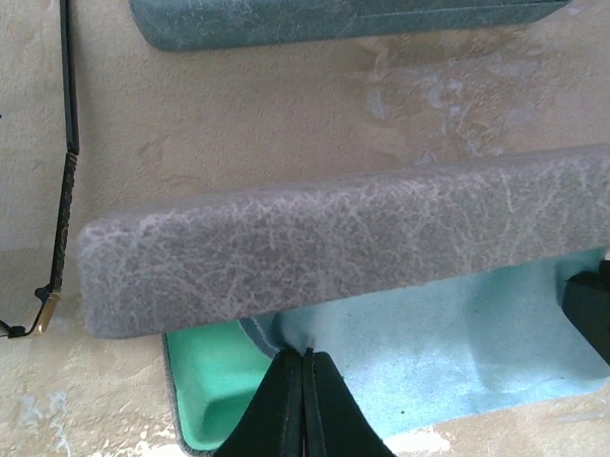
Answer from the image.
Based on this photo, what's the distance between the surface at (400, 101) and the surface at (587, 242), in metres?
0.10 metres.
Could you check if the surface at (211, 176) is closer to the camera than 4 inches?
No.
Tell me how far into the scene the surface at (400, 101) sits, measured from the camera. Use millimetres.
153 millimetres.
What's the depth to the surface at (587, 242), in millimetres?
71 millimetres.
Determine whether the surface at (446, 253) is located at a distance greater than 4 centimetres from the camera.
Yes.
